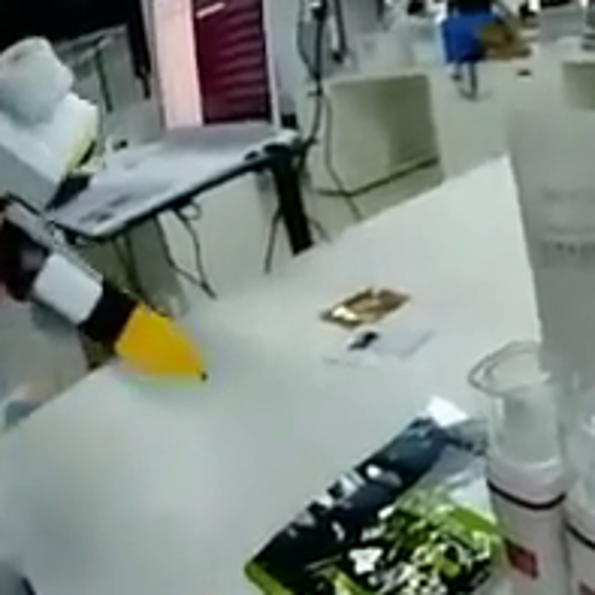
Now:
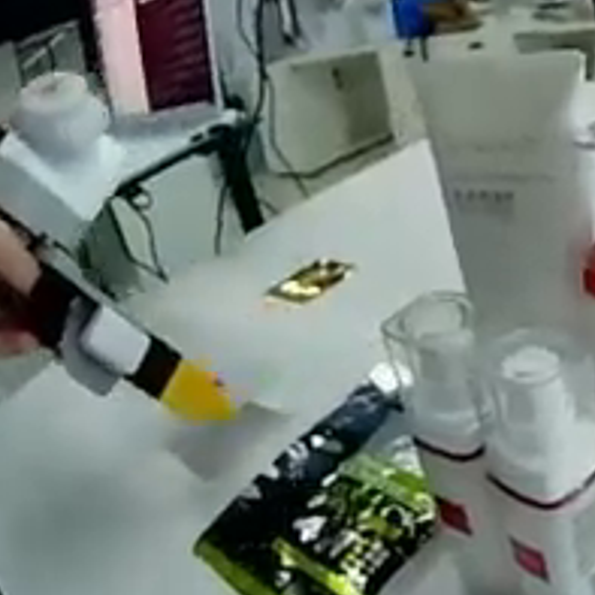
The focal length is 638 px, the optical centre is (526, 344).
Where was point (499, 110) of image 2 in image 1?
[591, 165]
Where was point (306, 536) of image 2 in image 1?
[361, 567]
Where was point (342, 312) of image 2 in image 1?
[396, 341]
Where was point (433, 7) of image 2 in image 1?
[484, 33]
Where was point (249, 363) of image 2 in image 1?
[300, 387]
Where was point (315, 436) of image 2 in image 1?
[371, 467]
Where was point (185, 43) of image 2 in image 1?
[243, 60]
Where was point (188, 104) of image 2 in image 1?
[244, 120]
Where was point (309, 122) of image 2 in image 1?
[356, 140]
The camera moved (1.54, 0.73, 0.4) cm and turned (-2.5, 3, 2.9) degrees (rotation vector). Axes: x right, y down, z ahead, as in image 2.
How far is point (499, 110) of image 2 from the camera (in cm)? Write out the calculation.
In image 1: (591, 165)
Lens distortion: too large to triangulate
Estimated depth ≈ 18.5 cm
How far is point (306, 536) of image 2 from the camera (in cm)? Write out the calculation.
In image 1: (361, 567)
Lens distortion: too large to triangulate
Estimated depth ≈ 27.2 cm
